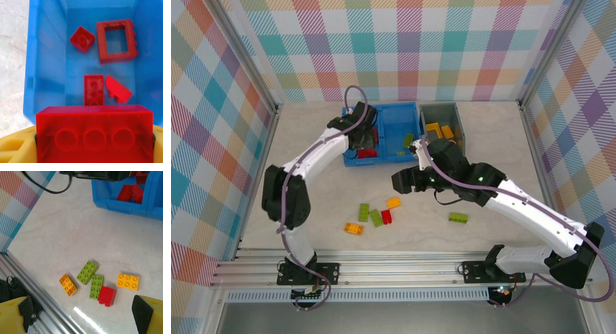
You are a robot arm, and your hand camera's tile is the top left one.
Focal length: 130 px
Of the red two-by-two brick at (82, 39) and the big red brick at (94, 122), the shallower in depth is the big red brick.
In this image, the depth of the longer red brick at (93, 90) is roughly 21.5 centimetres.
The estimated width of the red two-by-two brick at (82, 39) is 3.5 centimetres.
